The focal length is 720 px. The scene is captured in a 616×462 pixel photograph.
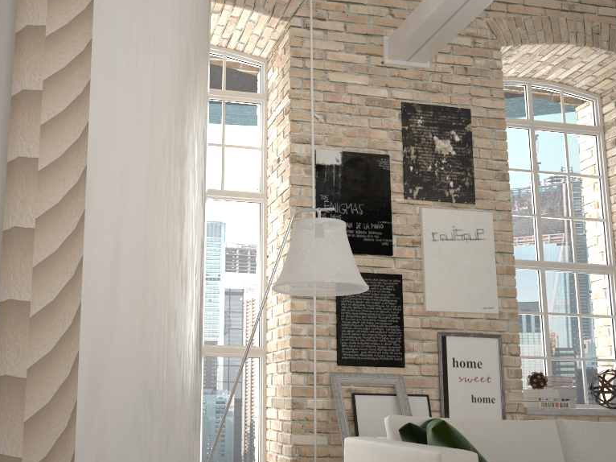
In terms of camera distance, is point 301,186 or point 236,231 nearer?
point 301,186

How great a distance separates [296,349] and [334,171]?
1355 millimetres

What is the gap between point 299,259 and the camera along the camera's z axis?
3.30m

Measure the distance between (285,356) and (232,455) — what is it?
0.97 m

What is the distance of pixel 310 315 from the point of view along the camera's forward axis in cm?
516

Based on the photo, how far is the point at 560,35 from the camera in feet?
21.0

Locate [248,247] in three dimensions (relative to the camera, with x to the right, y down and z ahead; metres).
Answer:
(-0.49, 0.13, 5.85)

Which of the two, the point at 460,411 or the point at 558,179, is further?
the point at 558,179

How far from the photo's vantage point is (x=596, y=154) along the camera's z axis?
712 cm

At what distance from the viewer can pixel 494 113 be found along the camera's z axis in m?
6.02

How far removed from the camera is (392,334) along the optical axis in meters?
5.30

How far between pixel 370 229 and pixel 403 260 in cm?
34

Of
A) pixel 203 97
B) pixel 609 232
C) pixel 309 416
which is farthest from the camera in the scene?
pixel 609 232

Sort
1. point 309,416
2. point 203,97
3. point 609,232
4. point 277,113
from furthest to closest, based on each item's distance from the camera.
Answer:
1. point 609,232
2. point 277,113
3. point 309,416
4. point 203,97

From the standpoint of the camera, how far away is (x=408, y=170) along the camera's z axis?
18.6ft

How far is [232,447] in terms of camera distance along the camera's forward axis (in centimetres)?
545

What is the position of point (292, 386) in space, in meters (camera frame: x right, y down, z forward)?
(-0.11, 1.09, 5.00)

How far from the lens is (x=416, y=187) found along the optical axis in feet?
18.5

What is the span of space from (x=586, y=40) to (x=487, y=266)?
2.23 m

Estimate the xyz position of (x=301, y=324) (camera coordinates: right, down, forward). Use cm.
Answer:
(-5, 67, 513)

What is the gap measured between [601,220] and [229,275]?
3.52 m

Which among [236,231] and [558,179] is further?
[558,179]

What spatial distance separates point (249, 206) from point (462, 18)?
2104 millimetres
